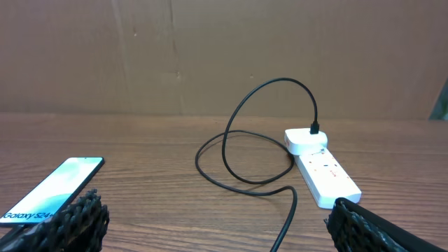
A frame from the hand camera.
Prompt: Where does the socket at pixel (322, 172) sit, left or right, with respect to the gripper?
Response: Right, judging by the image.

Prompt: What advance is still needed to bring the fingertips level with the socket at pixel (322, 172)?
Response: 22.5 centimeters ahead.

